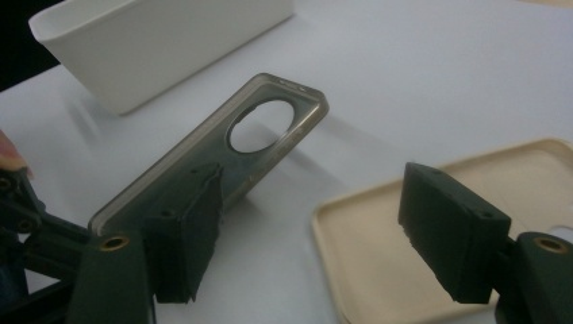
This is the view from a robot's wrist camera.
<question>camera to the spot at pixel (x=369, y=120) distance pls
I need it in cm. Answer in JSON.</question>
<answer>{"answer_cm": 24.4}</answer>
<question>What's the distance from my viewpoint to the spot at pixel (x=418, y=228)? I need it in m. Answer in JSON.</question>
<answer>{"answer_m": 0.092}</answer>
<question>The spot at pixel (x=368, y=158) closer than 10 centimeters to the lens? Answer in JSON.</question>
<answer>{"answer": false}</answer>
